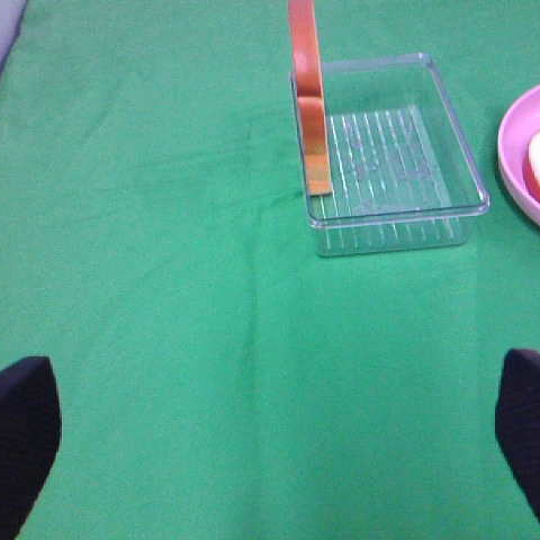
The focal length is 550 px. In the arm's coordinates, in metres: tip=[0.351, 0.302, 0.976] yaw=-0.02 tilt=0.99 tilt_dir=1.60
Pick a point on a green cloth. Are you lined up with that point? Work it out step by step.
Green cloth: at (260, 388)
Where the gripper would land, going straight down: below the picture
Error right in the picture ≈ -0.025 m
Error up in the picture ≈ 0.100 m
Picture right, in the arm's axes = (cos(yaw), sin(yaw)) = (cos(-0.02), sin(-0.02)) = (1.000, -0.020)
Picture up, in the arm's axes = (-sin(yaw), cos(yaw)) = (0.020, 1.000)
Move = error right · picture right + error up · picture up = -0.025 · (1.000, -0.020) + 0.100 · (0.020, 1.000) = (-0.023, 0.101) m
Goal = tip + move = (0.351, 0.302) + (-0.023, 0.101) = (0.328, 0.403) m
Length of the move = √((-0.023)² + 0.101²) = 0.104 m
Lined up (within 0.02 m)? 0.104 ≥ 0.02, so no
